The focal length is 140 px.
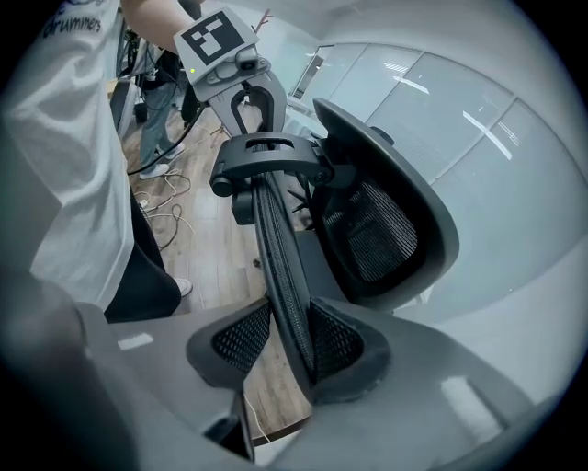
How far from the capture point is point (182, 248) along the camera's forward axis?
0.919 metres

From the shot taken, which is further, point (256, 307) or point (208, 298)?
point (208, 298)

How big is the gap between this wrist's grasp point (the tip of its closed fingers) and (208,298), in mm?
1042

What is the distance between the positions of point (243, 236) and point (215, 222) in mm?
291

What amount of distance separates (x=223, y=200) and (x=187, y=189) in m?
0.393

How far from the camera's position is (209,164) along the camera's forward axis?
1487 mm

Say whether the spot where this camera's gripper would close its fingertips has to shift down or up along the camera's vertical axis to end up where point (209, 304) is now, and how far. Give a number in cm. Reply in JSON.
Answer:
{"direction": "down", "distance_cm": 45.2}

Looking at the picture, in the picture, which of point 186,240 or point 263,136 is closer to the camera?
point 263,136

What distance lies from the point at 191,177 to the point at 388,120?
2441mm

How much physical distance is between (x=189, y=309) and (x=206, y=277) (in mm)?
259

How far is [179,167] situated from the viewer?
4.089 ft

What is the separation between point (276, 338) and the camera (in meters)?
0.891

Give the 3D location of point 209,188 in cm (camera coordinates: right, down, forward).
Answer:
(-90.6, -48.4, 132.4)

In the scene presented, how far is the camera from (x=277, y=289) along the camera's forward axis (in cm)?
9.8

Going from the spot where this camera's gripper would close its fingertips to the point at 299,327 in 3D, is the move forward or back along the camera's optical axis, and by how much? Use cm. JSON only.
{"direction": "back", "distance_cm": 2.2}

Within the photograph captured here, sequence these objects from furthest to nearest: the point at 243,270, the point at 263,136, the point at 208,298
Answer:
the point at 243,270
the point at 208,298
the point at 263,136

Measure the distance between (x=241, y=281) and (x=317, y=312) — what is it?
1088 millimetres

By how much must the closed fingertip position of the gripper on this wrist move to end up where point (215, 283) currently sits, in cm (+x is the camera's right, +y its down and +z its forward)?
(-58.2, 32.5, 81.9)

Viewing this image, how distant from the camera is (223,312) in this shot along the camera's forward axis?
0.215 feet

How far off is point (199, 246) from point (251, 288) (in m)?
0.542

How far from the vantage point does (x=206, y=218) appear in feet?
3.754

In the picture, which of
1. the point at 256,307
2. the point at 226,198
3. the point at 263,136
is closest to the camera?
the point at 256,307

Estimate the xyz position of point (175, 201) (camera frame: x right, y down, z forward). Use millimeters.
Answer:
(-1112, -294, 1060)

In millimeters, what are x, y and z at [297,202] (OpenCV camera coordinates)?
(34, -364, 1646)

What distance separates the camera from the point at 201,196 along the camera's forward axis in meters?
1.227

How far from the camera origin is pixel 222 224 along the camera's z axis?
1202 millimetres
